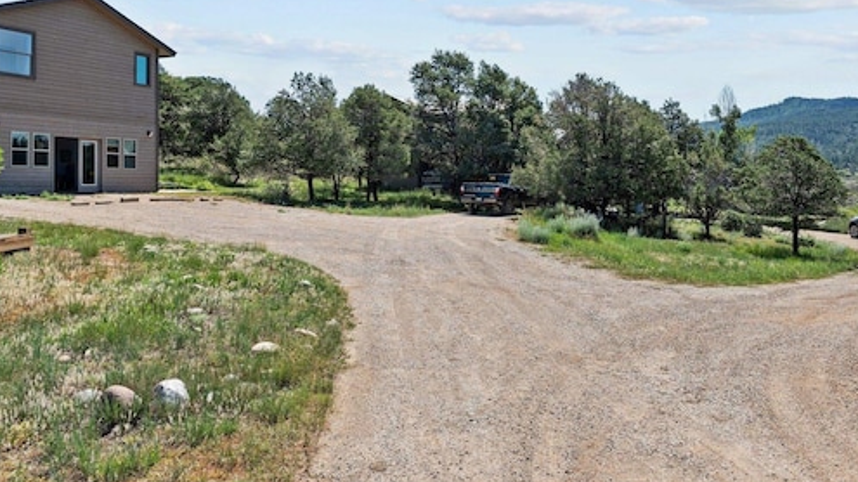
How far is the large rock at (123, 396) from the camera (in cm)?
549.6
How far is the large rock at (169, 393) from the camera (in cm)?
562.1
